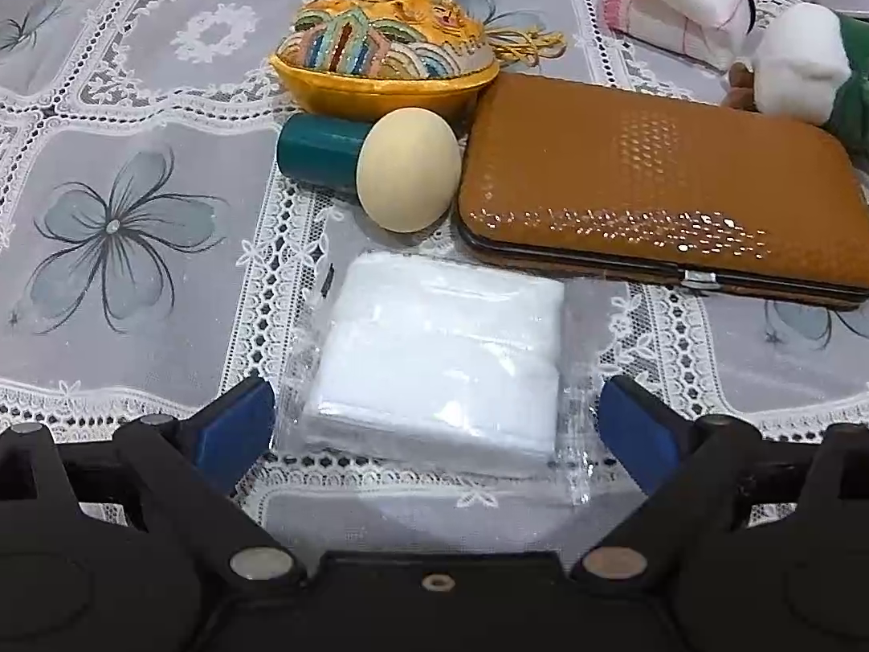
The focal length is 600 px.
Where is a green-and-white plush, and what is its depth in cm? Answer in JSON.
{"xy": [838, 77], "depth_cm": 19.3}
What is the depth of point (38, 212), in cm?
18.6
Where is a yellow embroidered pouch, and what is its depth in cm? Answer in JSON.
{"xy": [384, 61], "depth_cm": 18.1}
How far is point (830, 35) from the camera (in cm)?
19.3
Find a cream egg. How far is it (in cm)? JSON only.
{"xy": [408, 182], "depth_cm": 17.4}
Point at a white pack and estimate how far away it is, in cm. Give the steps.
Location: (436, 362)
Edge pixels: (320, 343), (560, 386)
Span in pixels = √((560 − 320)² + (386 − 343)²) = 244 px
Actual span ≈ 5.8 cm
Depth = focal length × actual span / span in pixels = 600 × 5.8 / 244 = 14.3 cm
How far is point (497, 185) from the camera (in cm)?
18.1
